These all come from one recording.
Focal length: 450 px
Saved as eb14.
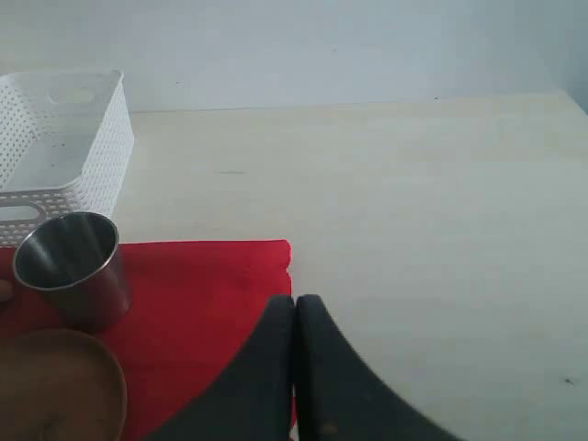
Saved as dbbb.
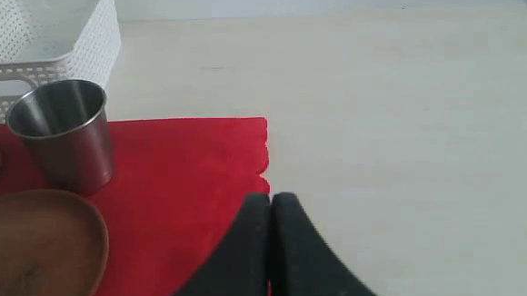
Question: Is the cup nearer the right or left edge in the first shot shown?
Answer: Left.

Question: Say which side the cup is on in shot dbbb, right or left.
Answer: Left.

